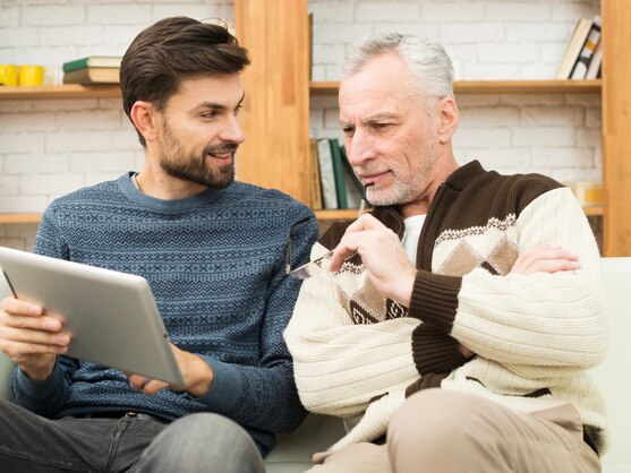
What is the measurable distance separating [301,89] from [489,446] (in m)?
2.09

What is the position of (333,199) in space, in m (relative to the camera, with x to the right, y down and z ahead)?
(0.07, -0.14, 3.16)

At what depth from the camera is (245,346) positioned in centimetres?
173

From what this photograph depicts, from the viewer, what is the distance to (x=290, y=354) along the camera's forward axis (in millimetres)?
1697

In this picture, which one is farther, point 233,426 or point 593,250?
point 593,250

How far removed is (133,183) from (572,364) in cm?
101

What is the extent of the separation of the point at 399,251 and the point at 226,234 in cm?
45

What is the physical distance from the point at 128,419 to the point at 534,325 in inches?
29.4

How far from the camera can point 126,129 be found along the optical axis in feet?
11.1

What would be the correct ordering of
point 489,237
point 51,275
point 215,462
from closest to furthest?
point 215,462, point 51,275, point 489,237

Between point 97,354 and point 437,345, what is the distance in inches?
22.2

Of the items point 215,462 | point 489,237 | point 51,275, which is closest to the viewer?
point 215,462

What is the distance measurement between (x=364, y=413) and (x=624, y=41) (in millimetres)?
2073

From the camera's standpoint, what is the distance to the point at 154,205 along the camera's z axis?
1811 millimetres

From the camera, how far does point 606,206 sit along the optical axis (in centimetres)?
310

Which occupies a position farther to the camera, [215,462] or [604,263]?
[604,263]

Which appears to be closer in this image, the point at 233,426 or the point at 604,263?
the point at 233,426

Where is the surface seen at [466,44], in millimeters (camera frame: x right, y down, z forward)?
(593, -756, 3400)

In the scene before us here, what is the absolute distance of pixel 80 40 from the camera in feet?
11.0

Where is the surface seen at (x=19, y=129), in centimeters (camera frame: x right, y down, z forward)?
(-116, -42, 337)

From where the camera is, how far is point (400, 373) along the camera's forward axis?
149 cm

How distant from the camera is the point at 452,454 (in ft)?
3.59

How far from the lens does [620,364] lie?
1.74 metres
